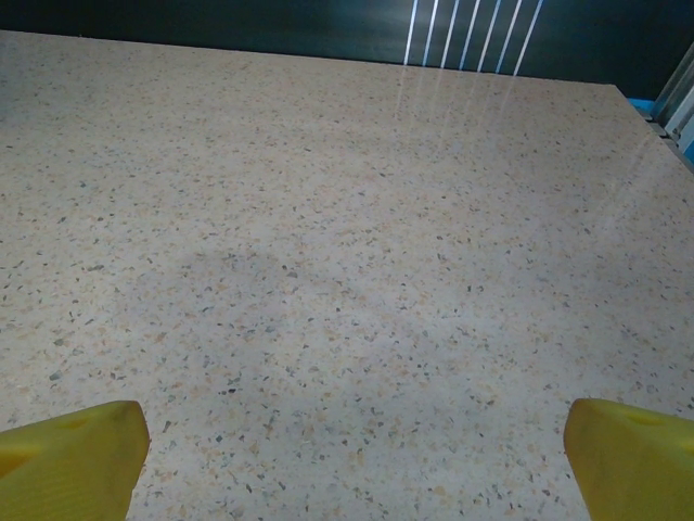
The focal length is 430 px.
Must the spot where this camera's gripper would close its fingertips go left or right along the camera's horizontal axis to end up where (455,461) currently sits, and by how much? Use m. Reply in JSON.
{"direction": "right", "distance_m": 0.042}

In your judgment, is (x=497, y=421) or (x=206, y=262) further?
(x=206, y=262)

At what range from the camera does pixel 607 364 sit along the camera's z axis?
208 millimetres

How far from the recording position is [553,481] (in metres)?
0.17

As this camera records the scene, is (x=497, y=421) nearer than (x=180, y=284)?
Yes

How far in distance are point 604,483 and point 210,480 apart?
133 millimetres

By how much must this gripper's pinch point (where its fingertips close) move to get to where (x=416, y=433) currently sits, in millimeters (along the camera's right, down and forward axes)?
(27, 36, 84)

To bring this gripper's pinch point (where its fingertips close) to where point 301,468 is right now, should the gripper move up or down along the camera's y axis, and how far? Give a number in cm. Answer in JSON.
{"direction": "down", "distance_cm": 4.4}

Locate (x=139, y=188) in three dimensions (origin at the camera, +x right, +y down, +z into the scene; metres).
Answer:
(-0.132, -0.048, 0.266)

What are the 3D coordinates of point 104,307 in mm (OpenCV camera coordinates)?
(-119, 21, 205)

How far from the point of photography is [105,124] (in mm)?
311

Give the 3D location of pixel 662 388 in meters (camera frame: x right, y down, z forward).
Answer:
(0.150, 0.059, 0.202)

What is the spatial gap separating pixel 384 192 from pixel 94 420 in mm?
230

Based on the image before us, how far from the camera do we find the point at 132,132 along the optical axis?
30.6 cm

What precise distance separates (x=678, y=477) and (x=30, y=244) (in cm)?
28.0

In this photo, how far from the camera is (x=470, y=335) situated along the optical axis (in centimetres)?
21.3

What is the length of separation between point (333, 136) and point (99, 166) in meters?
0.16

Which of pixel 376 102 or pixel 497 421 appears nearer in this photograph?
pixel 497 421

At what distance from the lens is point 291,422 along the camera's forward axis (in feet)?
0.58

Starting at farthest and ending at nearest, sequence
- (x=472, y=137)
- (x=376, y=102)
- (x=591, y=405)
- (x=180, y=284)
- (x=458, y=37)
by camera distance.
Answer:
(x=458, y=37)
(x=376, y=102)
(x=472, y=137)
(x=180, y=284)
(x=591, y=405)

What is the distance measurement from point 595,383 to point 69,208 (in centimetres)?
30.0

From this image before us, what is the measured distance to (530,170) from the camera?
31.8 centimetres

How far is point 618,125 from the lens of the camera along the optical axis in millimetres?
381

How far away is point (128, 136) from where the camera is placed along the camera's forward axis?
30.3cm

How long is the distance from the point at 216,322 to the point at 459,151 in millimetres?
225

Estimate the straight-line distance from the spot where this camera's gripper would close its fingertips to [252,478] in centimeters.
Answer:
9.0

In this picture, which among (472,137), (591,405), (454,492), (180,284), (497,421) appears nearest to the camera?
(591,405)
